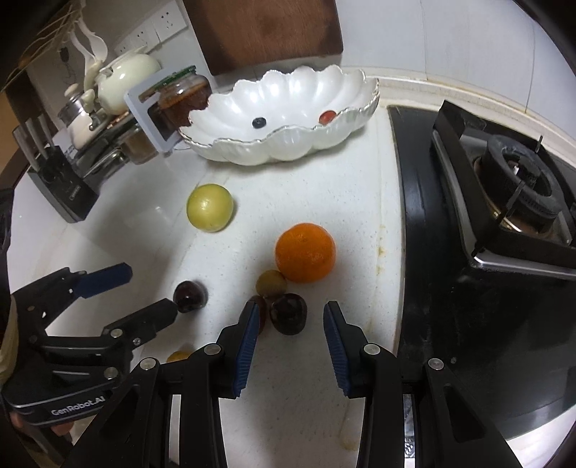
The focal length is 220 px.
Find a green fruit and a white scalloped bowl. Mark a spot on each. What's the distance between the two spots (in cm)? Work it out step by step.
Green fruit: at (211, 203), depth ≈ 19.3 cm
White scalloped bowl: at (291, 101), depth ≈ 33.8 cm
Difference in the image plane ≈ 23.4 cm
Depth difference = 33.8 - 19.3 = 14.5 cm
Straight-line distance = sqrt(difference in the image plane^2 + depth difference^2) = sqrt(23.4^2 + 14.5^2) = 27.5 cm
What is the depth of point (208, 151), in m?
0.219
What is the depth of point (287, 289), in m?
0.172
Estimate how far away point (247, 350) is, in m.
0.086
